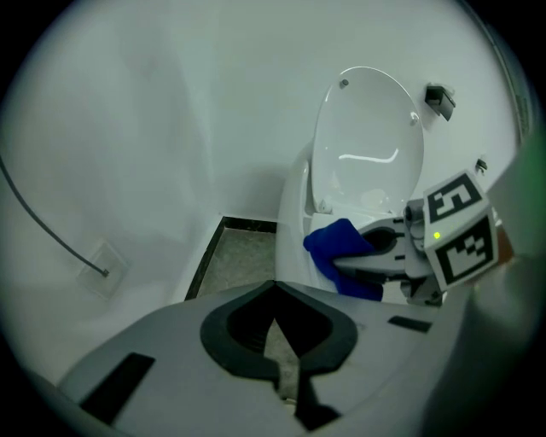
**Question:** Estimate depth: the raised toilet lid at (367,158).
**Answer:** The depth is 26.2 cm.

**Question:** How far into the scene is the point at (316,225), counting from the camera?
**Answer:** Roughly 25.4 cm.

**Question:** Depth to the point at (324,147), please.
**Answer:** The camera is 25.1 cm from the point at (324,147).

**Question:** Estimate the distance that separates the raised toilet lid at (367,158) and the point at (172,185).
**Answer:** The distance is about 56.6 cm.

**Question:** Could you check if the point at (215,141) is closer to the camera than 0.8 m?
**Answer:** Yes.

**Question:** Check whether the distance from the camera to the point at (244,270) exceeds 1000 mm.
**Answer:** No.

